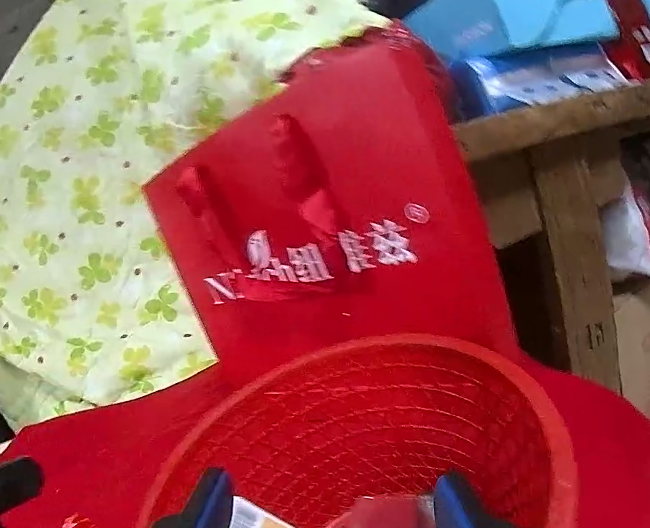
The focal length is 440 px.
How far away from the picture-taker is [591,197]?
50.1 cm

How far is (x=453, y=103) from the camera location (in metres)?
0.505

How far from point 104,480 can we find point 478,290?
2.023 feet

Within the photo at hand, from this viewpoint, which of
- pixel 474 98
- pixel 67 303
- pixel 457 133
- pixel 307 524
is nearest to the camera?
pixel 307 524

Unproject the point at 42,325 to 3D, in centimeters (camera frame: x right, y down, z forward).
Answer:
(-76.9, 12.8, 102.1)

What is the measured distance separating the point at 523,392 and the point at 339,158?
0.738ft

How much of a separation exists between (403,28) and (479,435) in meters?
0.437

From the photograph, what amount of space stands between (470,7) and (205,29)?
1.759ft

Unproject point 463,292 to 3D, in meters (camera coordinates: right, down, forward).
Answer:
(0.108, 0.020, 0.335)

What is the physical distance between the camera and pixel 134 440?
2.221 ft

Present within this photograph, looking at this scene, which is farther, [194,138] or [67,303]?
[67,303]

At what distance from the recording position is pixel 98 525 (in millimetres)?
458

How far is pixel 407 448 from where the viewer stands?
0.974 ft

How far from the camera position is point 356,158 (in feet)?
1.108

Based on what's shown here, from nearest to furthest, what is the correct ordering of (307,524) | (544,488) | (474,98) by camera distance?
(544,488) → (307,524) → (474,98)

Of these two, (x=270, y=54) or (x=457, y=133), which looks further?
(x=270, y=54)

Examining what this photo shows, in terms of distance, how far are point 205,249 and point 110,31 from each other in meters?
1.038

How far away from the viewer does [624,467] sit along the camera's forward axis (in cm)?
27.2

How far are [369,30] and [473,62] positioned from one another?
131mm

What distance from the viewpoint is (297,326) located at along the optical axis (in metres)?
0.440

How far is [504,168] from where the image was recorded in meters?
0.478

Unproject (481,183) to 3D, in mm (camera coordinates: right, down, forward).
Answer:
(173, -96, 472)

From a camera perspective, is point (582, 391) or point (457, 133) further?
point (457, 133)
